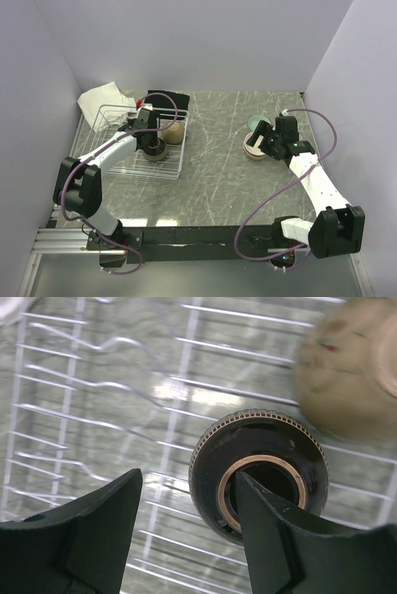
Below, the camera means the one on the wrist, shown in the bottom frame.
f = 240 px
(1) What's the approach distance from the fingertips to the tan-brown bowl located at (347, 365), in millimetres? Number only.
Solution: 47
(2) Where is the dark brown bowl located at (257, 473) left-right relative to the gripper fingers, and how far, in millimetres?
Solution: 42 right
(3) Tell me the sideways offset of the tan-brown bowl located at (347, 365) relative to the end effector. (Unit: millimetres)
Solution: 94 right
